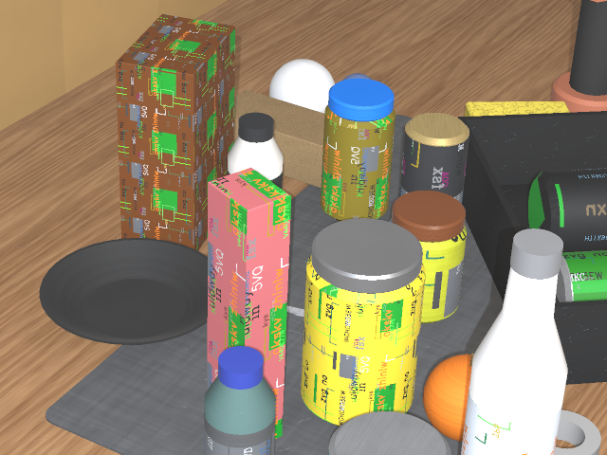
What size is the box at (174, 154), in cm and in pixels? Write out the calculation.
Real size ≈ 19.3 cm
Edges: (173, 240), (176, 16)
Size in pixels = √((176 - 173)² + (240 - 16)²) = 224 px
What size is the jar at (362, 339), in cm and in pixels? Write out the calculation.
Real size ≈ 14.3 cm
Edges: (359, 415), (368, 218)
Size in pixels = √((368 - 359)² + (415 - 218)²) = 197 px
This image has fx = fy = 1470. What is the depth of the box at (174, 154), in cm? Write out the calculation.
Distance = focal length × real size / size in pixels = 1470 × 19.3 / 224 = 126.7 cm
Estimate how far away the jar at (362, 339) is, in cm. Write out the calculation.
Distance = focal length × real size / size in pixels = 1470 × 14.3 / 197 = 106.7 cm
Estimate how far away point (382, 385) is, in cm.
105.3
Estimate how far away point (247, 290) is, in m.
0.974
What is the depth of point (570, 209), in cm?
123.1
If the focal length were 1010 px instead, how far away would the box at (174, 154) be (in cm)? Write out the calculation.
Distance = focal length × real size / size in pixels = 1010 × 19.3 / 224 = 87.0 cm
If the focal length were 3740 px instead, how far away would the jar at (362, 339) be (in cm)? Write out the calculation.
Distance = focal length × real size / size in pixels = 3740 × 14.3 / 197 = 271.5 cm
